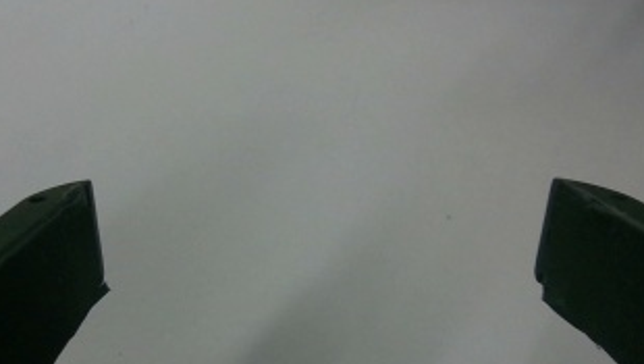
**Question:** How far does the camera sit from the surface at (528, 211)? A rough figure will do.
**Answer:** 8 inches

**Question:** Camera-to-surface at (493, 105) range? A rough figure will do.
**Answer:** 9 inches

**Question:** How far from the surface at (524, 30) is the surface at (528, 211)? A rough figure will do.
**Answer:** 5 inches

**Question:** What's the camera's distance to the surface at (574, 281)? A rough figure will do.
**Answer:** 3 inches

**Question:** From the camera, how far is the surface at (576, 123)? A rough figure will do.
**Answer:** 9 inches

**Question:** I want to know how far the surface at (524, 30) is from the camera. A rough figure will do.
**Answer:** 10 inches

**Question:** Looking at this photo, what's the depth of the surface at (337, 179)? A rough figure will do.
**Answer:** 8 inches

